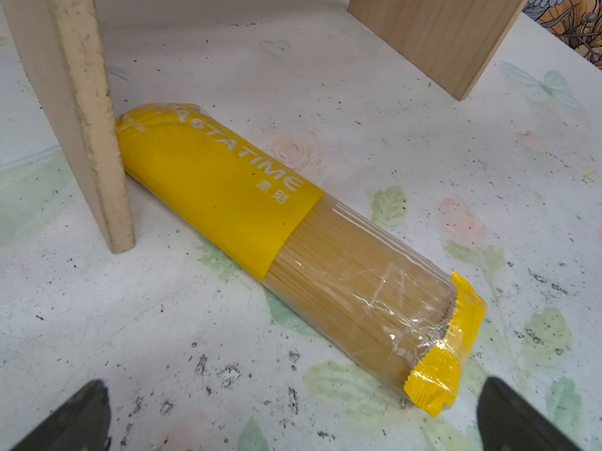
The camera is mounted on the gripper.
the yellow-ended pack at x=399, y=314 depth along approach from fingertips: 0.10m
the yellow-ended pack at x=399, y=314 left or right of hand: right
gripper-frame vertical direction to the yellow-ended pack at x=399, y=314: down
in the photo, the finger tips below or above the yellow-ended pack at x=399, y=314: below
